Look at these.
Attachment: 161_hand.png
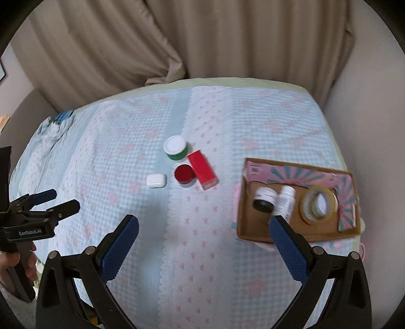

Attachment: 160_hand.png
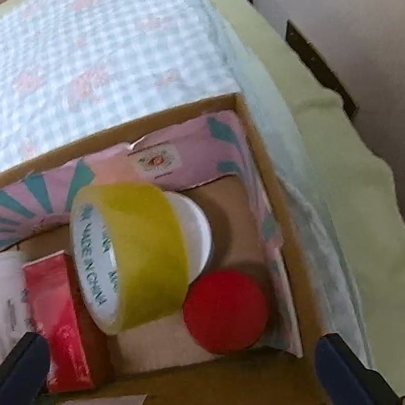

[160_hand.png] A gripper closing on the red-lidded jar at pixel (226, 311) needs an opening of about 5.5 cm.
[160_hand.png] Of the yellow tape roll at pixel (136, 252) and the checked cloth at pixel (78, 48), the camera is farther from the checked cloth.
